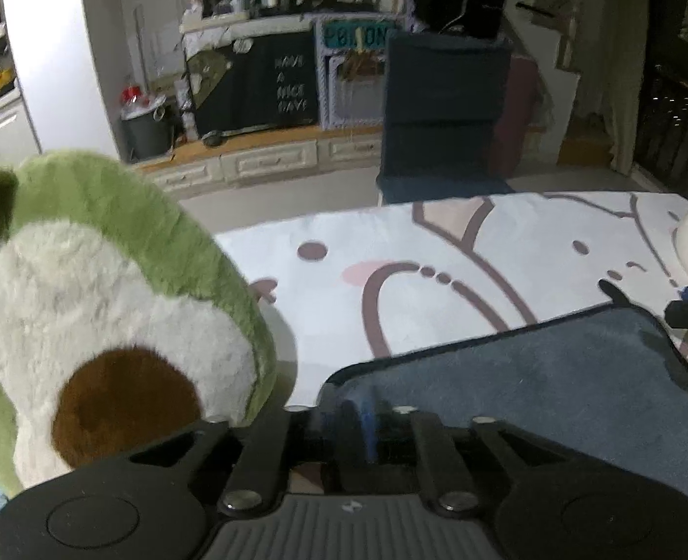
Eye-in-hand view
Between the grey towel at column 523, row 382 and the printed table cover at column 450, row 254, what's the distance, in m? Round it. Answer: about 0.13 meters
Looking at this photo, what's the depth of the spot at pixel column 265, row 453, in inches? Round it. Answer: about 3 inches
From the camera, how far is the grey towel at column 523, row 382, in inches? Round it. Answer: about 8 inches
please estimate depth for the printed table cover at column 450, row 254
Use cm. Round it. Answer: about 30 centimeters
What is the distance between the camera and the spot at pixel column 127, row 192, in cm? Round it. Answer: about 14 centimeters
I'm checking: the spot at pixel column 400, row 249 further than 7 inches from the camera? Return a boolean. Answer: true
